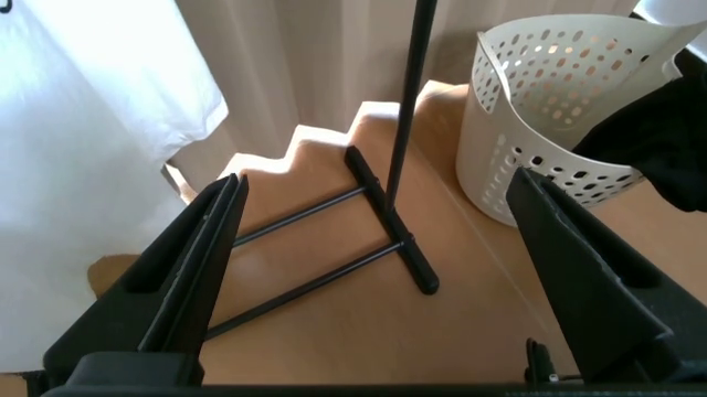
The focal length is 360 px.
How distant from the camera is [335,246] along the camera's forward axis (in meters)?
0.820

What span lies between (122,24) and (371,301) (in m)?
0.622

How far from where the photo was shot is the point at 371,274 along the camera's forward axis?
0.788 m

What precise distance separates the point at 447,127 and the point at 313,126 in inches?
14.56

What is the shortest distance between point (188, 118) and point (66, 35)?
8.48 inches

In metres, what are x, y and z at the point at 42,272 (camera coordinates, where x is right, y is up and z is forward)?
(-0.290, -0.071, 0.335)

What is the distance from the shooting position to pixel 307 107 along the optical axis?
867 millimetres

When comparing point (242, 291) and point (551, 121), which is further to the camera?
point (551, 121)

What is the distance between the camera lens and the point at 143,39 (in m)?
0.399

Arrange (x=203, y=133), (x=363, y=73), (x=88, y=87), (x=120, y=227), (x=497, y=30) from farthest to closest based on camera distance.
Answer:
(x=363, y=73)
(x=497, y=30)
(x=203, y=133)
(x=120, y=227)
(x=88, y=87)

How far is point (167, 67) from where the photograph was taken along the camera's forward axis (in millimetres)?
446

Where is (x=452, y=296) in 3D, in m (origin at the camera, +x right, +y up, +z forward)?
(0.213, -0.208, 0.762)

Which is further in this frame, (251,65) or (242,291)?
(242,291)

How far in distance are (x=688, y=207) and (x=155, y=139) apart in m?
0.782

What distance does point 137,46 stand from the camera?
39.8 cm

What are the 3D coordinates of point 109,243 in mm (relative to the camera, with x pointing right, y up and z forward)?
(-286, -54, 424)

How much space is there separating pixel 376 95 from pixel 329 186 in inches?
11.11

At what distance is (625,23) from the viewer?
711mm

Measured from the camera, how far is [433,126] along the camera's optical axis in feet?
3.284

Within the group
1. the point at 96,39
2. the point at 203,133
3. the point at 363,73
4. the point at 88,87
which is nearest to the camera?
the point at 88,87

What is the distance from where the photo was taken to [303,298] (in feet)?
2.505

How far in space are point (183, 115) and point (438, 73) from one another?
2.355 feet

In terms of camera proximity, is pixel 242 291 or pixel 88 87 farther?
pixel 242 291
